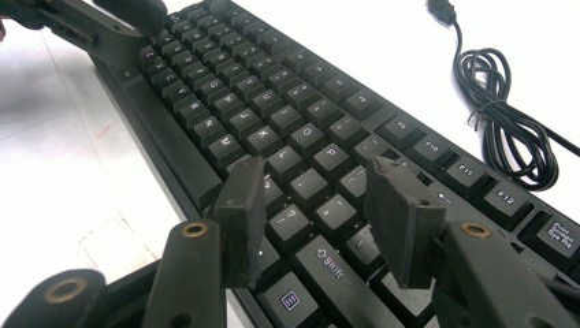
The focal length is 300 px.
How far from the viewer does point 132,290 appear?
62 millimetres

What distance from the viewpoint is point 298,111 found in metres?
0.174

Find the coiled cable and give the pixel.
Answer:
(505, 129)

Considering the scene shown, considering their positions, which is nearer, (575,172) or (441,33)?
(575,172)

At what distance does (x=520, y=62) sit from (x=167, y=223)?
266 millimetres

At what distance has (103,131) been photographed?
201 millimetres

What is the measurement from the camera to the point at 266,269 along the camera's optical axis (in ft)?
0.393

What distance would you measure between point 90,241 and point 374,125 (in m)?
0.162

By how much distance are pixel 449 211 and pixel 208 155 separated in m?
0.119

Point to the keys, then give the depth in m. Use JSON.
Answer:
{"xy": [267, 101], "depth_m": 0.176}

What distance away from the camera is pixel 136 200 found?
0.167m

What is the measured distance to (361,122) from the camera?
0.166 m

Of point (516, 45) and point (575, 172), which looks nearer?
point (575, 172)

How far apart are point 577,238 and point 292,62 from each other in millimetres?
169

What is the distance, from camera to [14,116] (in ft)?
0.711

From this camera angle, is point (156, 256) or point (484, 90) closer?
point (156, 256)

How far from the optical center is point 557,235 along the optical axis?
0.117 m

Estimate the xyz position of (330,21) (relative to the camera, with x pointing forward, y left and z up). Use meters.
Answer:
(0.268, -0.037, 0.129)

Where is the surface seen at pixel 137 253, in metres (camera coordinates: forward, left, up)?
(0.147, 0.076, -0.045)
